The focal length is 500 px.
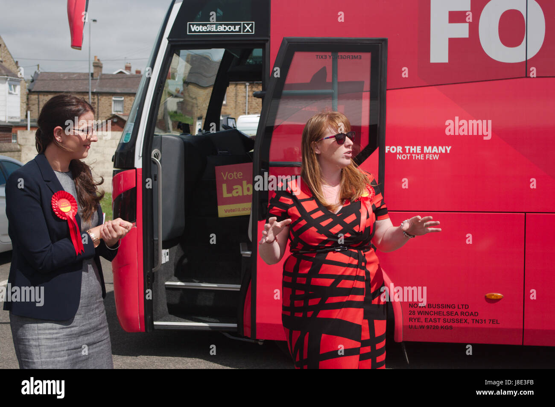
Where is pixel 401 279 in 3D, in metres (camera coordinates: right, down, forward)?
(0.90, 0.55, 3.62)

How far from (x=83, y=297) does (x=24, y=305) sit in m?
0.24

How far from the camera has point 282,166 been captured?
3.66 meters

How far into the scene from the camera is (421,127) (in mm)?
3547

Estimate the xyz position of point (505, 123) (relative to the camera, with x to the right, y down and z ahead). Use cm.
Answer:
(160, -56, 347)

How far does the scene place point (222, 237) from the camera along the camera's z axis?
474 centimetres

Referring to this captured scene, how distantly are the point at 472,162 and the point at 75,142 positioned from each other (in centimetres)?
262

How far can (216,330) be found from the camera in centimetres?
399

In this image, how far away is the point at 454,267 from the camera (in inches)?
140

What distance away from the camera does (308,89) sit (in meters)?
3.61

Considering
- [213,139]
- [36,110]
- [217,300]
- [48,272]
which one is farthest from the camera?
[36,110]

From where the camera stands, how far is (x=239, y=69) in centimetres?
566

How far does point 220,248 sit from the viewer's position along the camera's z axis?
4703mm

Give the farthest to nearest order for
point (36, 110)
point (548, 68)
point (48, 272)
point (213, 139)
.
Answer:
point (36, 110), point (213, 139), point (548, 68), point (48, 272)

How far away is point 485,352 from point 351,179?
2954 millimetres

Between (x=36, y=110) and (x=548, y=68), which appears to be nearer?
(x=548, y=68)

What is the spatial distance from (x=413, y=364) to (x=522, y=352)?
3.61 ft

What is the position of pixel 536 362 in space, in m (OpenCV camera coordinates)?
(2.21, 1.35, 4.23)

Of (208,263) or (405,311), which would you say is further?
(208,263)

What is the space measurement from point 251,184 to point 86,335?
7.92 ft

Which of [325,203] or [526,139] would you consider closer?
[325,203]

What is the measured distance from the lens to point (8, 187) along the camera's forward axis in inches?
81.7

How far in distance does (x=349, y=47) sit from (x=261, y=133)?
89cm
